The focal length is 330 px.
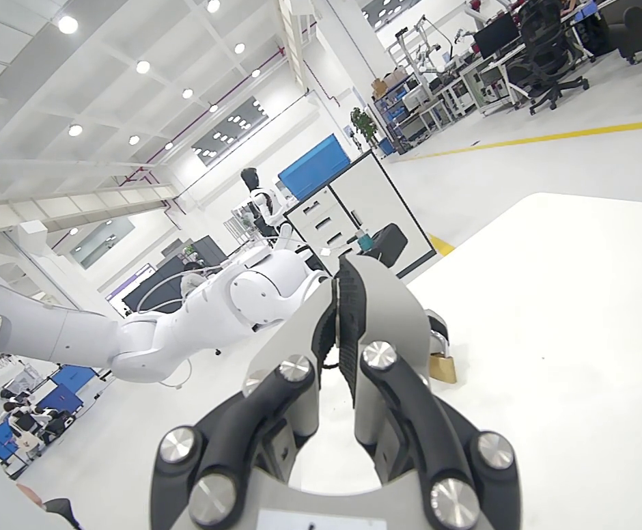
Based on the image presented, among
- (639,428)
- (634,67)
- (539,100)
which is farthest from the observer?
(539,100)

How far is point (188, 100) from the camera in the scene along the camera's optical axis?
20.050 feet

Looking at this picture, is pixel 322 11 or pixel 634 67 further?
pixel 322 11

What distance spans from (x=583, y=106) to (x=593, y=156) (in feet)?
4.316

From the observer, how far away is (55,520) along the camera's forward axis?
0.333m

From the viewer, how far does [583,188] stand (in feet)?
6.291

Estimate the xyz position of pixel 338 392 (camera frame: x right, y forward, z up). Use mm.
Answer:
(34, 532, -208)

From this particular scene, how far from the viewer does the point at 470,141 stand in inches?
179.95

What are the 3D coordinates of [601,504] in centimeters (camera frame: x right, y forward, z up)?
(19.7, 20.4, -16.7)

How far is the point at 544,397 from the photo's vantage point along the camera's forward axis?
297 millimetres

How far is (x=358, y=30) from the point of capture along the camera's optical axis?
5.037 meters

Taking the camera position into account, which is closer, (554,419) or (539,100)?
(554,419)

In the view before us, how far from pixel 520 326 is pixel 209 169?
6.646 metres

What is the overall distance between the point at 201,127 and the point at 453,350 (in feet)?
23.035

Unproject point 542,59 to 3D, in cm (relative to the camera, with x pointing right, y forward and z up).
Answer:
(263.9, 375.1, 245.2)

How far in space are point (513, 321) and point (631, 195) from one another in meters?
1.823

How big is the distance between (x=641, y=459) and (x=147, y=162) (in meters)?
7.479

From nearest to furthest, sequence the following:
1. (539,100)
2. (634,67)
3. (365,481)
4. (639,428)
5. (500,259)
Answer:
(639,428) → (365,481) → (500,259) → (634,67) → (539,100)

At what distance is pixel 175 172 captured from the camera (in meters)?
6.466

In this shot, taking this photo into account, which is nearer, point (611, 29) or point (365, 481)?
point (365, 481)

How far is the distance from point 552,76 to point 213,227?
557.7 centimetres

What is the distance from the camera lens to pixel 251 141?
245.30 inches

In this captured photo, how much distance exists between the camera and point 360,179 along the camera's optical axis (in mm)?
2061
